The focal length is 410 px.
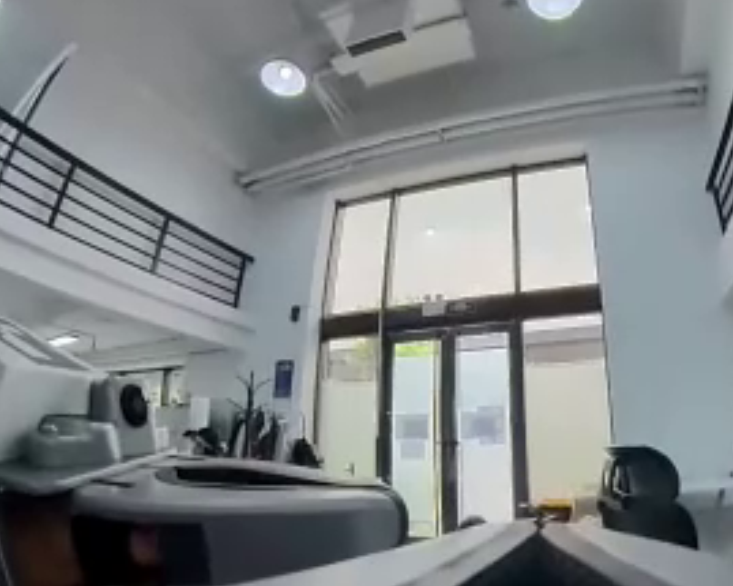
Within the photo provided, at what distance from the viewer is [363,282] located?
16.761ft

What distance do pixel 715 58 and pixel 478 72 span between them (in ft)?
8.48

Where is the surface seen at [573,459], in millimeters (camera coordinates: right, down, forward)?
(1781, 1551, 3244)

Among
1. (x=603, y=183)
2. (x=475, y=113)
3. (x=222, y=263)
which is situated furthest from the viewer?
(x=222, y=263)

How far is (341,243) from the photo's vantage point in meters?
5.53

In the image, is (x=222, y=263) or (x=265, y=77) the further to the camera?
(x=222, y=263)

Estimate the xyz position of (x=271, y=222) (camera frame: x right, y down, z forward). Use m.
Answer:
(-1.314, -0.950, 5.979)

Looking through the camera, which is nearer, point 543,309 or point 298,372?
point 543,309

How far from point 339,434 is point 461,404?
1.41 meters

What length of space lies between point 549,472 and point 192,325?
13.701 ft

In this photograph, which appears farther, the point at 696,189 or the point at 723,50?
the point at 696,189

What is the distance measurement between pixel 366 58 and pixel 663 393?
14.428ft

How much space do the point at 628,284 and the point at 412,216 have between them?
2755mm

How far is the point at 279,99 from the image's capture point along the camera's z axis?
5.30 metres

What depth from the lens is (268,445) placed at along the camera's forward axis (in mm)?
4179

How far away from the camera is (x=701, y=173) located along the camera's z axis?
3090 millimetres

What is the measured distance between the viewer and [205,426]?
5.16 m

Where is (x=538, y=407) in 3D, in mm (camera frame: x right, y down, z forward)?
(1568, 1111, 3602)

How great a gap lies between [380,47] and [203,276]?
3.33 metres

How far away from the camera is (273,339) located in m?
5.19

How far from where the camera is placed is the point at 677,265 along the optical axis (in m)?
3.03

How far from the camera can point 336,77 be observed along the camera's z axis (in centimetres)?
476.1

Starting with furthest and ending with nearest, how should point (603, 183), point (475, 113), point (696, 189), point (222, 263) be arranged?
point (222, 263) > point (475, 113) > point (603, 183) > point (696, 189)
